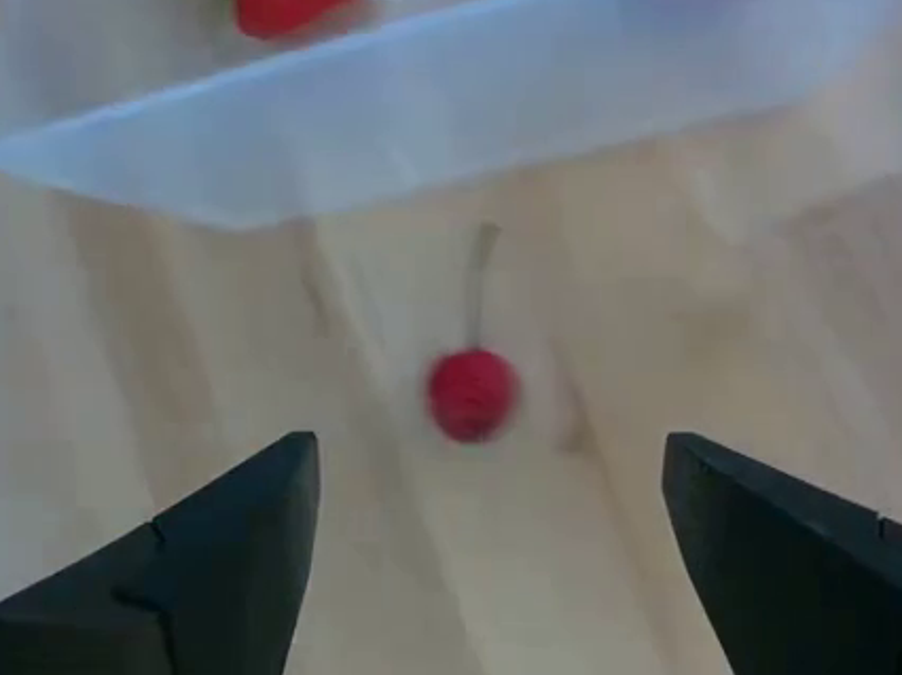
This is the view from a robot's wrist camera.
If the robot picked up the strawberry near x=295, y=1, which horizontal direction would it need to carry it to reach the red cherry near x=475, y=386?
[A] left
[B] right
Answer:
B
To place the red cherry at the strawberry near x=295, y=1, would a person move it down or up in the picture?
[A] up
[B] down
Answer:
A
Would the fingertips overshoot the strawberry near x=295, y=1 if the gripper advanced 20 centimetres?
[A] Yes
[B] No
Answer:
A
